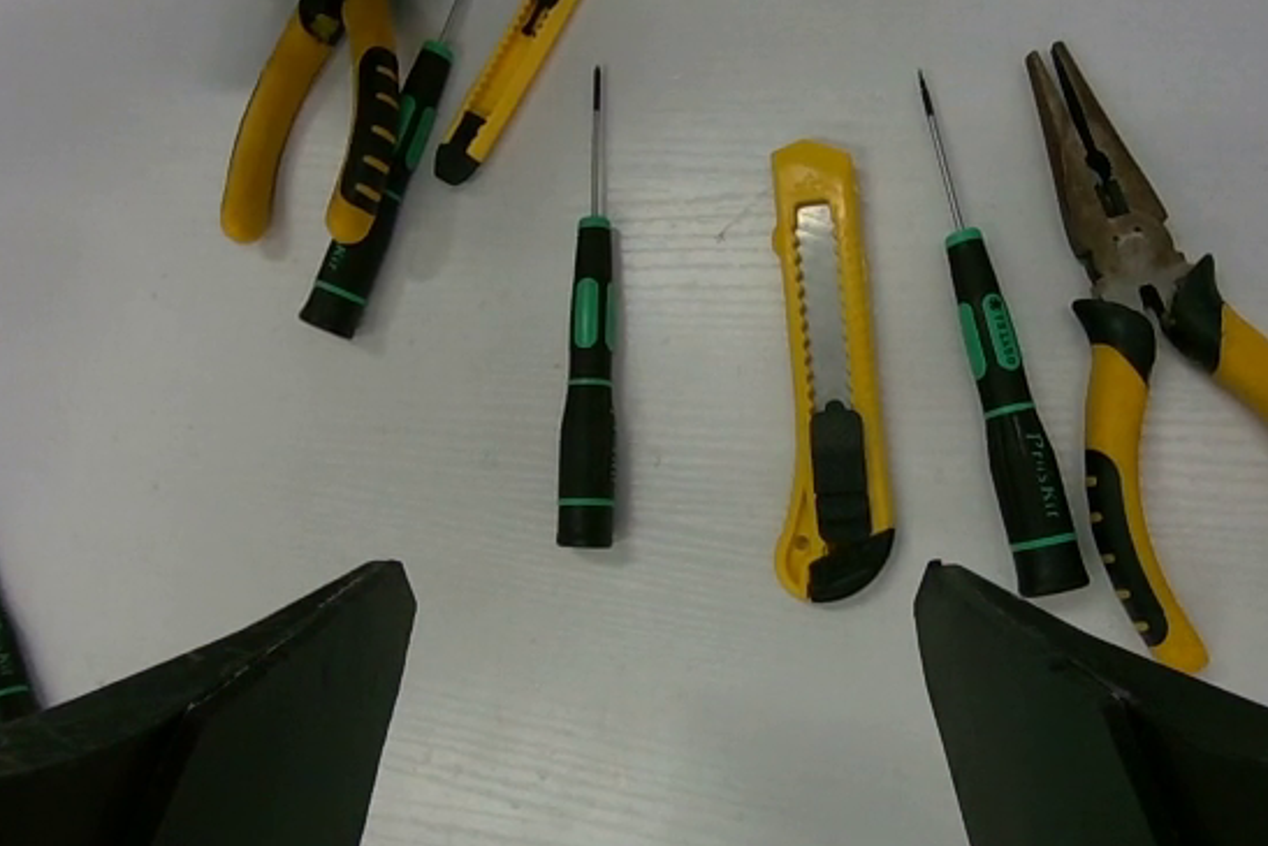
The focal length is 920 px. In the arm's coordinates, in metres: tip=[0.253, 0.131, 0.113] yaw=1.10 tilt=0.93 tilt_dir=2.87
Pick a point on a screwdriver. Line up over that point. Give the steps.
Screwdriver: at (589, 346)
Going straight down, the gripper lands at: (768, 549)
Error right in the image: about -0.049 m
Error up in the image: about 0.058 m
Image right, in the arm's axes = (cos(yaw), sin(yaw)) = (cos(1.10), sin(1.10)) = (0.454, 0.891)
Image up, in the arm's axes = (-sin(yaw), cos(yaw)) = (-0.891, 0.454)
Move = error right * image right + error up * image up = -0.049 * (0.454, 0.891) + 0.058 * (-0.891, 0.454) = (-0.074, -0.017) m
Target = tip + move = (0.253, 0.131) + (-0.074, -0.017) = (0.179, 0.114) m
Length of the move = sqrt((-0.074)^2 + (-0.017)^2) = 0.076 m
Lined up before the move (within 0.02 m)? 0.076 >= 0.02, so no
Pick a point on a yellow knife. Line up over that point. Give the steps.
Yellow knife: at (833, 378)
Going straight down, the gripper lands at: (768, 549)
Error right in the image: about 0.019 m
Error up in the image: about 0.047 m
Image right, in the arm's axes = (cos(yaw), sin(yaw)) = (cos(1.10), sin(1.10)) = (0.454, 0.891)
Image up, in the arm's axes = (-sin(yaw), cos(yaw)) = (-0.891, 0.454)
Move = error right * image right + error up * image up = 0.019 * (0.454, 0.891) + 0.047 * (-0.891, 0.454) = (-0.033, 0.038) m
Target = tip + move = (0.253, 0.131) + (-0.033, 0.038) = (0.220, 0.169) m
Length of the move = sqrt((-0.033)^2 + 0.038^2) = 0.050 m
Lined up before the move (within 0.02 m)? 0.050 >= 0.02, so no
